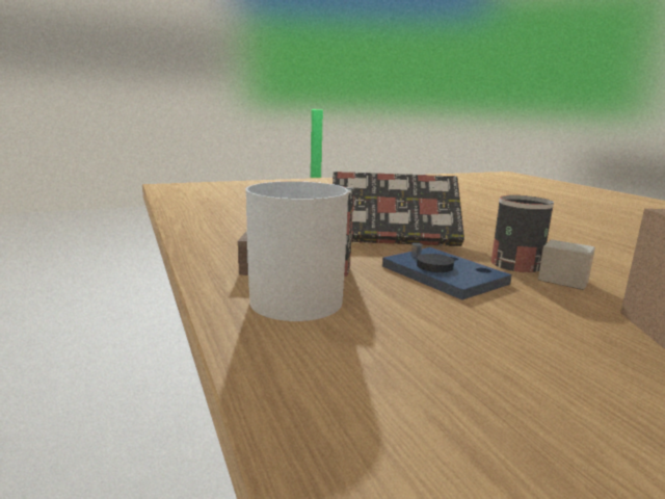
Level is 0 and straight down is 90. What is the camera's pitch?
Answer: About 17°
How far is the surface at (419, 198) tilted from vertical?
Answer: About 48°
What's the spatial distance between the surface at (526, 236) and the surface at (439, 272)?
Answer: About 0.11 m
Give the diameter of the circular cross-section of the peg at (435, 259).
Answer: About 0.04 m
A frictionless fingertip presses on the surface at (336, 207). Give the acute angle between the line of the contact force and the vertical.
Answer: About 90°
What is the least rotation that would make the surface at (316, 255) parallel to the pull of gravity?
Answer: About 1°
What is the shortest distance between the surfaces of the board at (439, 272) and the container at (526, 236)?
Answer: About 0.04 m
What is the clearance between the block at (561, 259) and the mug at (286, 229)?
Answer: About 0.21 m
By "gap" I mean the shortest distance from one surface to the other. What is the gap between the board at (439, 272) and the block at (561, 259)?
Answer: About 0.04 m
